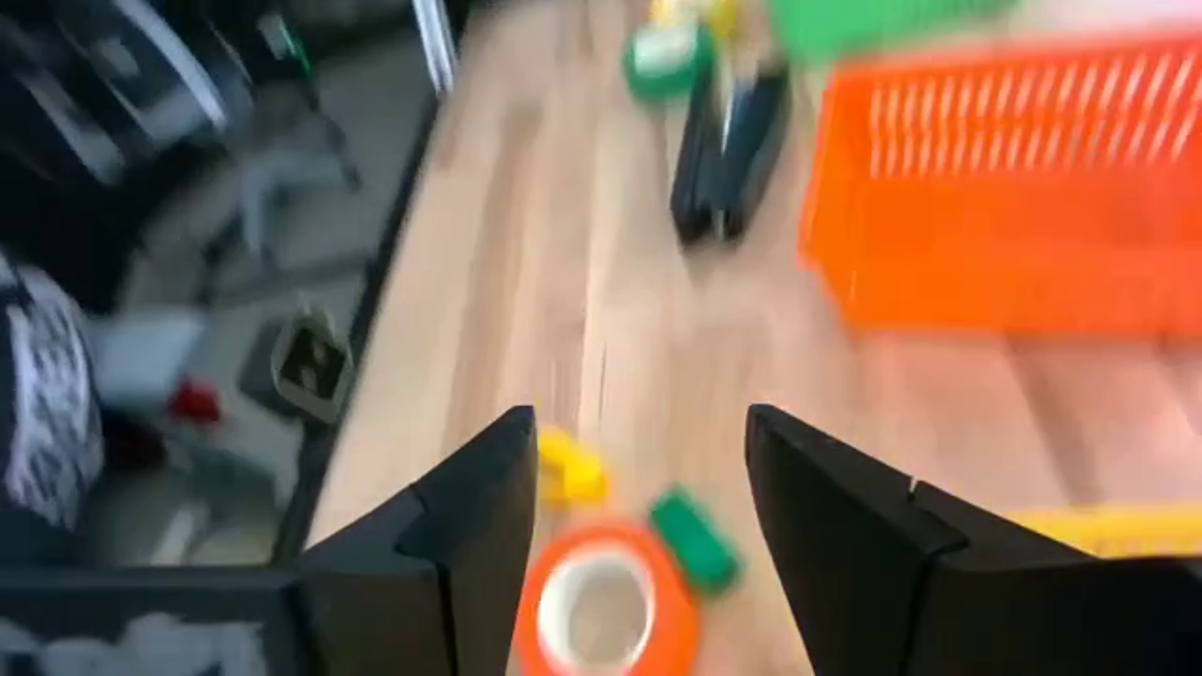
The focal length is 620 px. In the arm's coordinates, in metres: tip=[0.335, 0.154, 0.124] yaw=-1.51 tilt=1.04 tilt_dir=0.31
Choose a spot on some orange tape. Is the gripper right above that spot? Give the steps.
Orange tape: at (592, 601)
Where the gripper would land: (786, 602)
Error right in the picture ≈ -0.071 m
Error up in the picture ≈ 0.006 m
Picture right, in the arm's axes = (cos(yaw), sin(yaw)) = (cos(-1.51), sin(-1.51)) = (0.061, -0.998)
Picture up, in the arm's axes = (-sin(yaw), cos(yaw)) = (0.998, 0.061)
Move = error right × picture right + error up × picture up = -0.071 × (0.061, -0.998) + 0.006 × (0.998, 0.061) = (0.002, 0.071) m
Goal = tip + move = (0.335, 0.154) + (0.002, 0.071) = (0.337, 0.225) m
Distance to move = √(0.002² + 0.071²) = 0.071 m
Lined up (within 0.02 m)? 0.071 ≥ 0.02, so no
